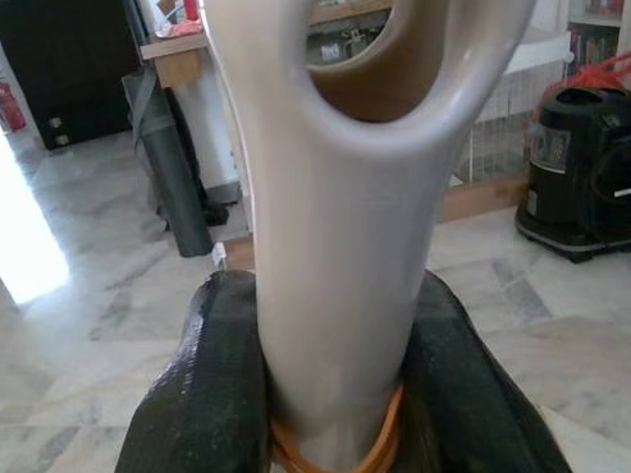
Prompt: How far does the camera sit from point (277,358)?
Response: From the lens, point (277,358) is about 0.066 m away.

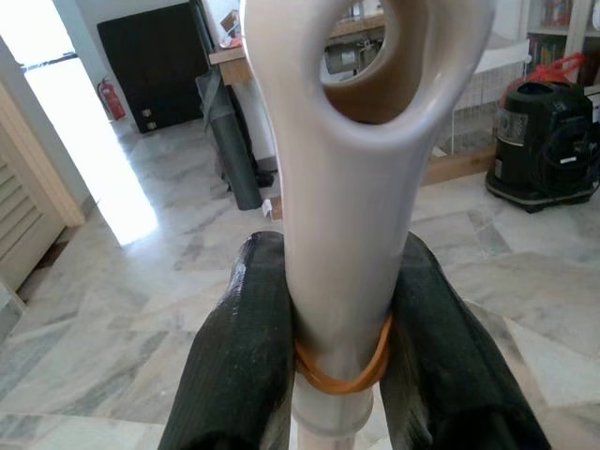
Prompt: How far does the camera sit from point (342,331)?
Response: From the lens, point (342,331) is about 0.068 m away.

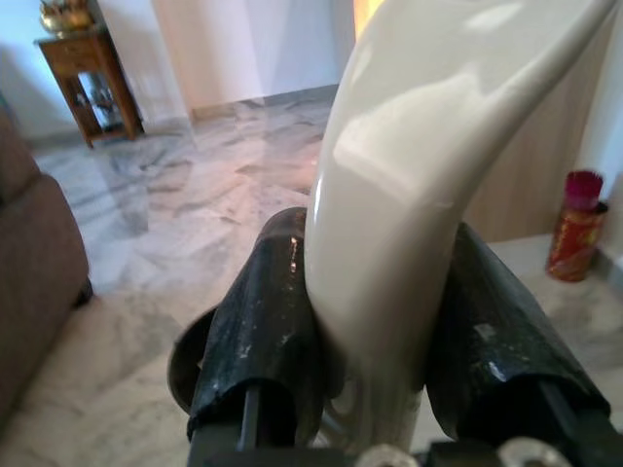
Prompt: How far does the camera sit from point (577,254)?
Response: From the lens, point (577,254) is about 1.018 m away.

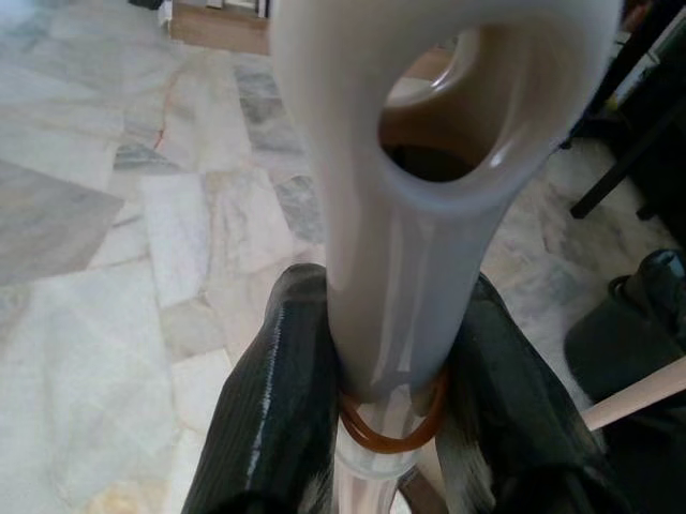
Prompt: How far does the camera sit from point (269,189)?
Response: From the lens, point (269,189) is about 1.102 m away.

